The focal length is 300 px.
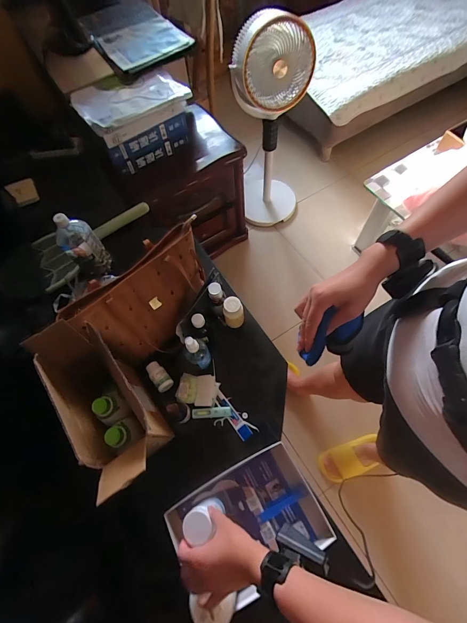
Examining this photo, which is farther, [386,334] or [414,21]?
[414,21]

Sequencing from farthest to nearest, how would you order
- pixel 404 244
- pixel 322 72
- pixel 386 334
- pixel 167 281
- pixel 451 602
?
pixel 322 72 → pixel 451 602 → pixel 167 281 → pixel 386 334 → pixel 404 244

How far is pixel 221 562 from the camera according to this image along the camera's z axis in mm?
396

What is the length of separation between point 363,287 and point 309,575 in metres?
0.357

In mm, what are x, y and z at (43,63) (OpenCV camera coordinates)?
(-632, -828, 995)

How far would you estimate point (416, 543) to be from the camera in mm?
1067

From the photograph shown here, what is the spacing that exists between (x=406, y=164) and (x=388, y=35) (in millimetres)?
1005

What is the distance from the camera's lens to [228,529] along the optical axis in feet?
1.388

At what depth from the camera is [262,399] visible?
28.86 inches

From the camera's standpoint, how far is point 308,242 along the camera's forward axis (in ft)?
5.657

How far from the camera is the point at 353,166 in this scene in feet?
5.462

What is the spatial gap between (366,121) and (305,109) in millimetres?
466

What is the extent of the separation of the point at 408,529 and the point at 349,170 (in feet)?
5.522

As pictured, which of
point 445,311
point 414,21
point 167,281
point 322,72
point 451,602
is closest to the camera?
point 445,311

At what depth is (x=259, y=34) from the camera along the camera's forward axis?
94.1 cm

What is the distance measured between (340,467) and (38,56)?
1742 millimetres

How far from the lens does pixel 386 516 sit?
1.124m

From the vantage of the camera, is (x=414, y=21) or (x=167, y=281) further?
(x=414, y=21)

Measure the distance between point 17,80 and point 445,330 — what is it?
1323 millimetres

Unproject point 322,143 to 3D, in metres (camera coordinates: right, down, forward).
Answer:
(0.453, -0.850, 1.512)

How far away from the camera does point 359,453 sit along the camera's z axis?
3.538 feet

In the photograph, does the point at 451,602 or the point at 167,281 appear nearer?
the point at 167,281

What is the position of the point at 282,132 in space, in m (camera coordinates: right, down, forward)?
(0.215, -0.782, 1.301)
